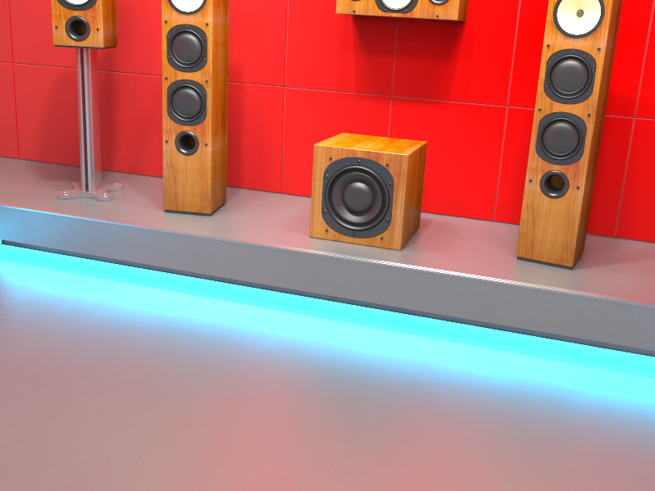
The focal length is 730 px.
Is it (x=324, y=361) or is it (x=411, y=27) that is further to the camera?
(x=411, y=27)

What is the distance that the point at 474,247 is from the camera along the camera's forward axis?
2.77 m

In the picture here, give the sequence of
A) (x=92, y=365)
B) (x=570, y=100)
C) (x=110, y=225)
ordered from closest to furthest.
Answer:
(x=92, y=365)
(x=570, y=100)
(x=110, y=225)

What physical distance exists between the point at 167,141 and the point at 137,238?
412 mm

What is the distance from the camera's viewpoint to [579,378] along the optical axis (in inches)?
91.5

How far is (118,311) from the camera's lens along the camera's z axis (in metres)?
2.64

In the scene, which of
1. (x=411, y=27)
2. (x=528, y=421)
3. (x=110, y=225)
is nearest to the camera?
(x=528, y=421)

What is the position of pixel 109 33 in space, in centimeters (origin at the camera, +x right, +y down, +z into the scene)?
(-91, -89, 304)

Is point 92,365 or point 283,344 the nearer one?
point 92,365

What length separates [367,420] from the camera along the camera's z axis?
202 cm

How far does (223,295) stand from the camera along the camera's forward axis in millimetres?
2844

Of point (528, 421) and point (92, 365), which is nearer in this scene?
point (528, 421)

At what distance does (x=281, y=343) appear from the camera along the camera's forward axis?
2.46 m

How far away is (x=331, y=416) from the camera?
2.02 metres

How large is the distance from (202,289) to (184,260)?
0.55 ft

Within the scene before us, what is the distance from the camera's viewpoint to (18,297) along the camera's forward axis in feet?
8.90

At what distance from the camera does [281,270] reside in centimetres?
266

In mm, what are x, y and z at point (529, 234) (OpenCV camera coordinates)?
(728, -38, 2613)

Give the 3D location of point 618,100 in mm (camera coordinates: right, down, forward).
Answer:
(1161, -579, 2870)

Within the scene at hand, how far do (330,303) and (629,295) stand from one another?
1079 millimetres

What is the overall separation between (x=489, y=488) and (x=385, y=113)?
186 centimetres

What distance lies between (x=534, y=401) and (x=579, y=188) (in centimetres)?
78

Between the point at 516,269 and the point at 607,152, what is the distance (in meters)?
0.77
